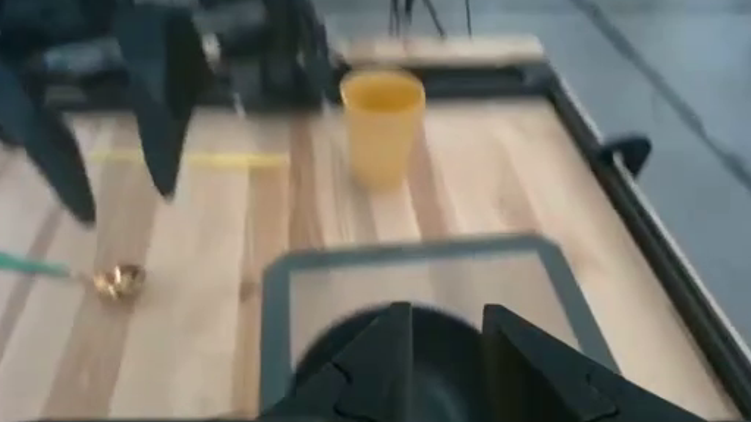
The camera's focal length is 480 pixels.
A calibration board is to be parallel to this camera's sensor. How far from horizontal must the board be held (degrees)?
45 deg.
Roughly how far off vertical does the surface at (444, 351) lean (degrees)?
20 deg.
